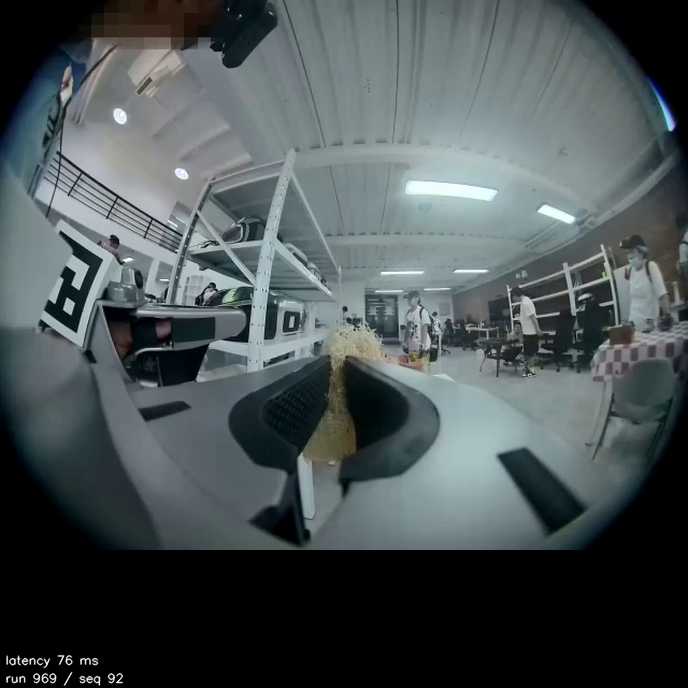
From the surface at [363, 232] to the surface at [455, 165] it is 2.08 m.
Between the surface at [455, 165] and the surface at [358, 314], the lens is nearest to the surface at [455, 165].
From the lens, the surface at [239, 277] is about 1.17 m away.
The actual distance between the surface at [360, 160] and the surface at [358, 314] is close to 5.17 m.
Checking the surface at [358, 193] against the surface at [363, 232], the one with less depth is the surface at [358, 193].
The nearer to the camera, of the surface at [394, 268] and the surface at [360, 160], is the surface at [360, 160].
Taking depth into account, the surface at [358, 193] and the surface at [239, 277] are 1.94 m apart.
